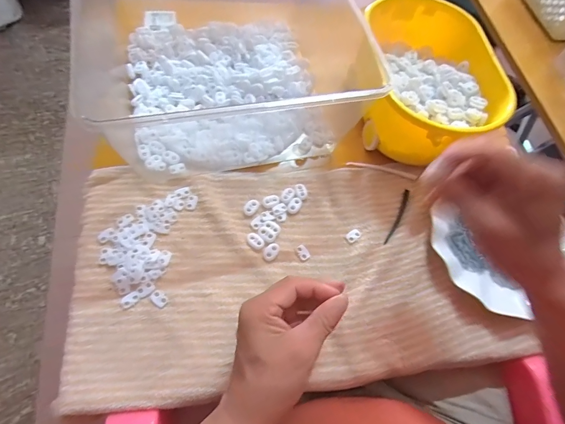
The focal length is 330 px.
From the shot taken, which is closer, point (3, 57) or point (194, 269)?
point (194, 269)

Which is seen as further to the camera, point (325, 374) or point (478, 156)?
point (325, 374)

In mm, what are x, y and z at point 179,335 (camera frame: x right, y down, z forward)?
(-108, 128, 342)

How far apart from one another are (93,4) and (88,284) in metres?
0.34

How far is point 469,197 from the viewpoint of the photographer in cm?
26.8

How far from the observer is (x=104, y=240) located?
371mm

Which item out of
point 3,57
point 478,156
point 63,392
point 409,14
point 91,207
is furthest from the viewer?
point 3,57

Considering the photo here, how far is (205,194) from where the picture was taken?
40.2 cm

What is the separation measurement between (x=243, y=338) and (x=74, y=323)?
191mm

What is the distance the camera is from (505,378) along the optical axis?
40.5 cm

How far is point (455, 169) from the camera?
27.1 centimetres

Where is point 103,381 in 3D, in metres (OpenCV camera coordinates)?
(-0.173, 0.164, 0.317)

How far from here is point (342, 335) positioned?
1.176ft

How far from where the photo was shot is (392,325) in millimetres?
369

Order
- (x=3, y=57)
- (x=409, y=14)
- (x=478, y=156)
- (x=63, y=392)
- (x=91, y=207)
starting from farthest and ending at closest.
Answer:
(x=3, y=57), (x=409, y=14), (x=91, y=207), (x=63, y=392), (x=478, y=156)

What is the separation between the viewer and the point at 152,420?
12.24 inches

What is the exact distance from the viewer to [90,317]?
1.109 feet

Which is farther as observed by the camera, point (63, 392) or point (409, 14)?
point (409, 14)

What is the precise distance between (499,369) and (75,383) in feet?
1.56

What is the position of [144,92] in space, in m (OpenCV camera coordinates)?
(-0.187, -0.162, 0.446)

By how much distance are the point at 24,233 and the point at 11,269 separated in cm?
9.6

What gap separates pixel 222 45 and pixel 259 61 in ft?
0.23

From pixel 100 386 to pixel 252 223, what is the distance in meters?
0.22
